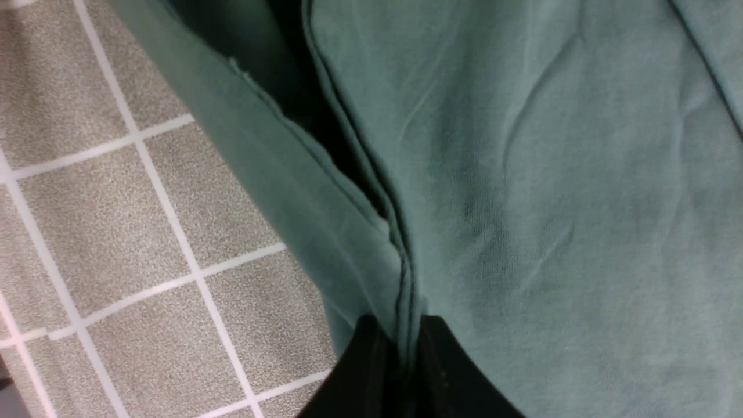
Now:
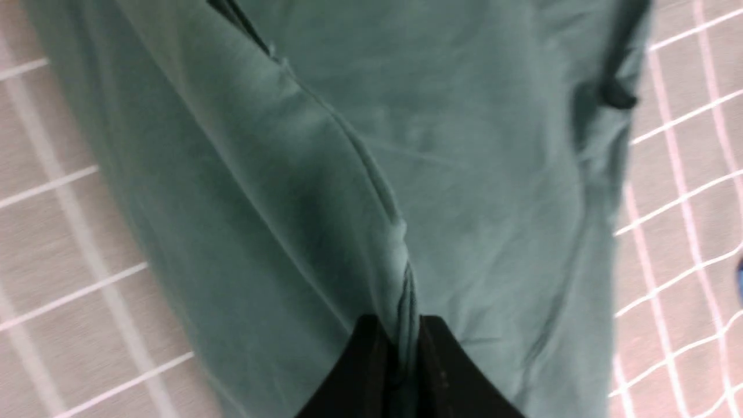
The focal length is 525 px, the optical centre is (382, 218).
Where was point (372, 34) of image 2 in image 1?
out of view
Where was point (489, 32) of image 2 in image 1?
out of view
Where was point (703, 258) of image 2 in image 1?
out of view
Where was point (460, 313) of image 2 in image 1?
out of view
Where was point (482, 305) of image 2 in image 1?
out of view
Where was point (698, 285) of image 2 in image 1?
out of view
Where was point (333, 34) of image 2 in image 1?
out of view
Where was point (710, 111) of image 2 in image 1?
out of view
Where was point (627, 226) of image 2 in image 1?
out of view
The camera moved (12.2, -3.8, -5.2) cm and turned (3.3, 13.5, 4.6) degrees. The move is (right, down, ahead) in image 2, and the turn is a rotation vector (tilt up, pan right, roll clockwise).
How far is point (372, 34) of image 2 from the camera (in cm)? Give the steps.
In image 1: out of view, so can't triangulate
Depth by eye ≈ 26.9 cm
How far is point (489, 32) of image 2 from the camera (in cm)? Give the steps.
In image 1: out of view, so can't triangulate
Depth by eye ≈ 28.6 cm
